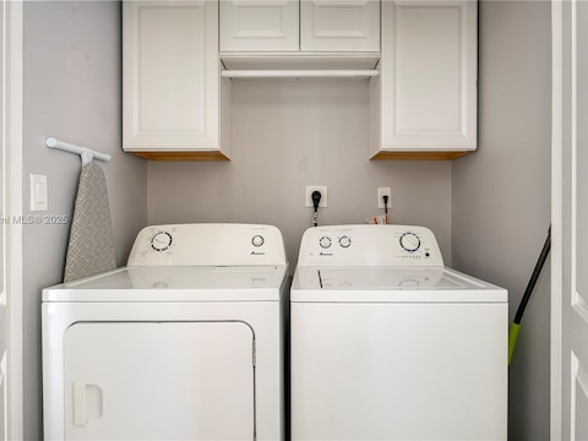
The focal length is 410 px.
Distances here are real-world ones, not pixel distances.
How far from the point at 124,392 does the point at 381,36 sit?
166 centimetres

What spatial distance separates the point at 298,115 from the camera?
2.15 meters

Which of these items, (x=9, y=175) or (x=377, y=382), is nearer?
(x=9, y=175)

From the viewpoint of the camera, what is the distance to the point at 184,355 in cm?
115

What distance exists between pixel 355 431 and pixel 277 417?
0.23 metres

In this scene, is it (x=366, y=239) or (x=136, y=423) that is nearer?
(x=136, y=423)

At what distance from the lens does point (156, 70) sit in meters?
1.77

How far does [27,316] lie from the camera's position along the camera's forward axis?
114 cm

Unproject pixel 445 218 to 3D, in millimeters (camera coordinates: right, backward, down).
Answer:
(812, -2159, -10)

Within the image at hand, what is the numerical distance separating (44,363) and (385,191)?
64.5 inches

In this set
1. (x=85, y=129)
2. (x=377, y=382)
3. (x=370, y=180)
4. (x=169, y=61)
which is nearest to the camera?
(x=377, y=382)

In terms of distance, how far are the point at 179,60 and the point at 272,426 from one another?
148 centimetres

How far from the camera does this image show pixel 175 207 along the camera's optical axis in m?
2.19

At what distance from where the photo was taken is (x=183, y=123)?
5.84ft

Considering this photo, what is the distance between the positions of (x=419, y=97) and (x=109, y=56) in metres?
1.32

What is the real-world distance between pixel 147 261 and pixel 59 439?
75 cm

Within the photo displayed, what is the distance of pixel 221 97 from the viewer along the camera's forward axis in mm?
1841

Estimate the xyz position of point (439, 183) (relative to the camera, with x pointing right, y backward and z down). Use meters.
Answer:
(0.78, -2.16, -0.20)

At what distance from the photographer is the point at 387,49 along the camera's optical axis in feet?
5.74

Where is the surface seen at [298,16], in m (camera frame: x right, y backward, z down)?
(0.02, -1.77, -0.89)

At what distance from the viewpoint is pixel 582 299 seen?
2.53 ft

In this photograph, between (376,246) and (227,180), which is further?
(227,180)

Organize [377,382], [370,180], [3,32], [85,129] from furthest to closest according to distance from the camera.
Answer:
[370,180] > [85,129] > [377,382] > [3,32]
